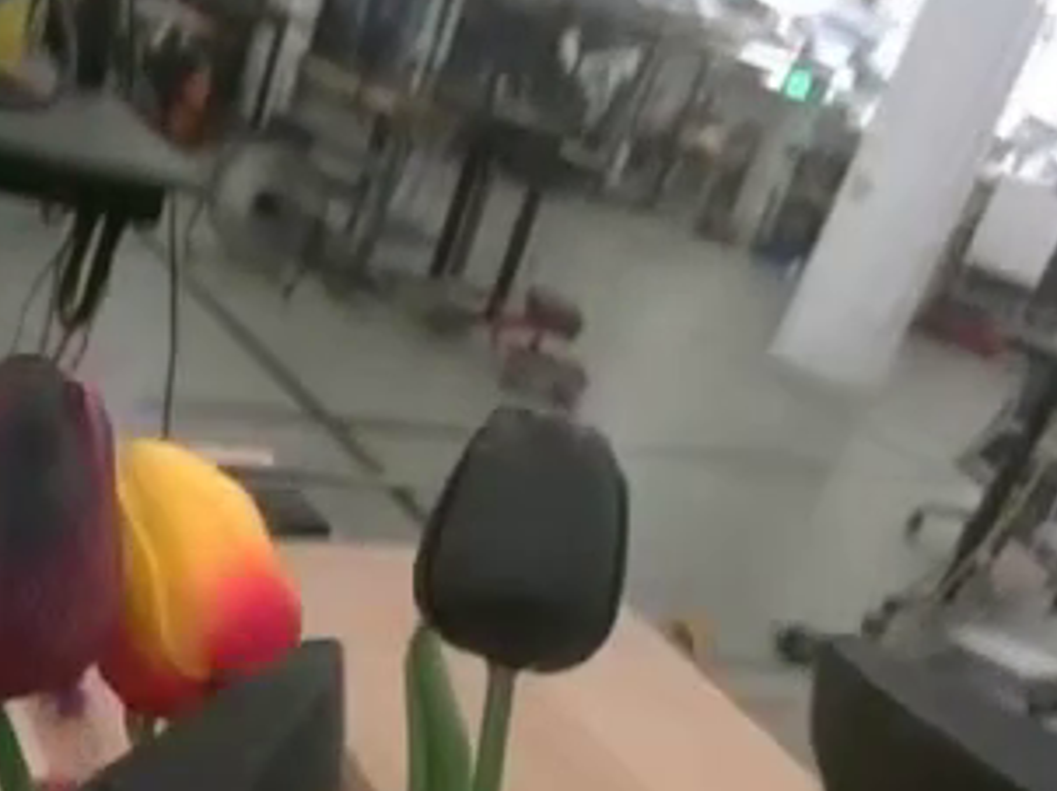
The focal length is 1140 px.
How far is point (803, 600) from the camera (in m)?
3.406
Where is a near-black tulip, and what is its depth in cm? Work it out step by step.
Pixel: (519, 561)
Opposite edges: (490, 664), (571, 421)
Size in pixels = √((571 - 490)² + (664 - 421)²) = 256 px
Actual size ≈ 4.7 cm
Depth = focal length × actual size / size in pixels = 1140 × 4.7 / 256 = 20.9 cm
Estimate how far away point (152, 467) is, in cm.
16.6
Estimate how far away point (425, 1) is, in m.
4.530
